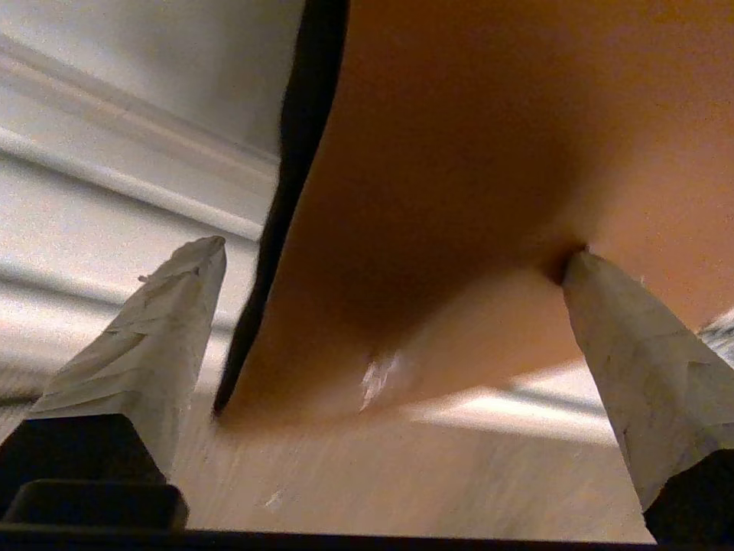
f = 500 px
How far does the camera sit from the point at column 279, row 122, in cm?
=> ~19.8 centimetres
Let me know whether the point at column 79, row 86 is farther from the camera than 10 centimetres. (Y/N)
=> Y
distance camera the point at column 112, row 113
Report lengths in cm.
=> ~17.2 centimetres
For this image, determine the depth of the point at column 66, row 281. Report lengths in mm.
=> ~190 millimetres
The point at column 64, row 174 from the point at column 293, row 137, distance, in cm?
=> ~8.5 centimetres
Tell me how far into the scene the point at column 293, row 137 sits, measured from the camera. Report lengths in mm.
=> ~202 millimetres
